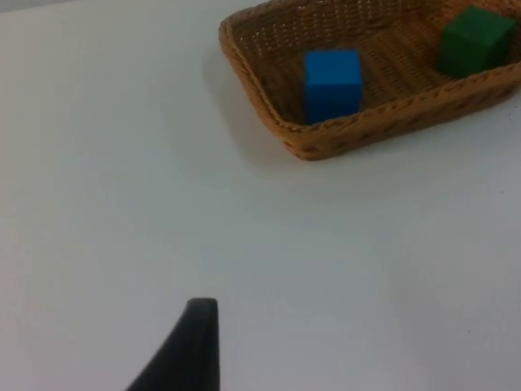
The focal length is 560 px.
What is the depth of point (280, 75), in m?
0.589
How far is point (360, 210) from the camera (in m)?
0.483
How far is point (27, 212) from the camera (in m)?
0.510
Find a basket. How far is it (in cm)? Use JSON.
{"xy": [368, 130], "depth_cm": 49.3}
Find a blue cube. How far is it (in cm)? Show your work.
Position in the image: (333, 84)
Edge pixels: (304, 86), (362, 86)
Size in pixels = 362 - 304 = 58 px
Real size ~ 5.0 cm
Depth = focal length * real size / size in pixels = 560 * 5.0 / 58 = 48.3 cm
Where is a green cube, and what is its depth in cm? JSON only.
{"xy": [475, 38], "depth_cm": 51.8}
